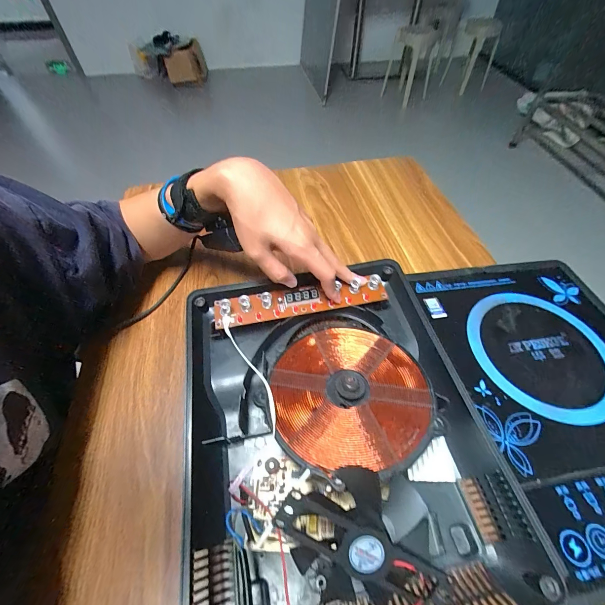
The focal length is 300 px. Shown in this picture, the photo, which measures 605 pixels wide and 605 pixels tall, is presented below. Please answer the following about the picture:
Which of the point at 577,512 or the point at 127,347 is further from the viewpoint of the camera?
the point at 127,347

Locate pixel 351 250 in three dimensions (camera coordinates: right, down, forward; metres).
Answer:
(0.080, -0.085, 0.486)

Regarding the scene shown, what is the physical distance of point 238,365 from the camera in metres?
0.343

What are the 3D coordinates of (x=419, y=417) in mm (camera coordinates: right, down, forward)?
(104, 103, 264)

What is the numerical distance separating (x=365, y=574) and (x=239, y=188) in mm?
331

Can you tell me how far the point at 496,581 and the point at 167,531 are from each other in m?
0.279

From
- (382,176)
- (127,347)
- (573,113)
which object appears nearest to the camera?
(127,347)

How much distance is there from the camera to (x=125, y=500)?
0.285m

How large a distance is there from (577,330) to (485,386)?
163 millimetres

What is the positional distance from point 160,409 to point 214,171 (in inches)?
10.45

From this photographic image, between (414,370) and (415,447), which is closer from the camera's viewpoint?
(415,447)

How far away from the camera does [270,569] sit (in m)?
0.247

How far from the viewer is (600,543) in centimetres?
24.8

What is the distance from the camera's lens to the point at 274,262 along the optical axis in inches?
12.49

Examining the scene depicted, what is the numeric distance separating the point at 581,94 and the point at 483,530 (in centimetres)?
280.8

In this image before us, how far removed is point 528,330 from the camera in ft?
1.229

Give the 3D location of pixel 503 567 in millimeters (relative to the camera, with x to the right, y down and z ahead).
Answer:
(163, 216, 241)

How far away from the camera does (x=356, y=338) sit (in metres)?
0.335

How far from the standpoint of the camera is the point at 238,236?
311 mm

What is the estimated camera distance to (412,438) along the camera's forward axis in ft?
0.826

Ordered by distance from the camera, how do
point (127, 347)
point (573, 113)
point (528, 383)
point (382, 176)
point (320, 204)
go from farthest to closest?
point (573, 113) > point (382, 176) > point (320, 204) > point (127, 347) > point (528, 383)

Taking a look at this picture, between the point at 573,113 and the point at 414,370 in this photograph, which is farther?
the point at 573,113

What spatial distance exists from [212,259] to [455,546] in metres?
0.456
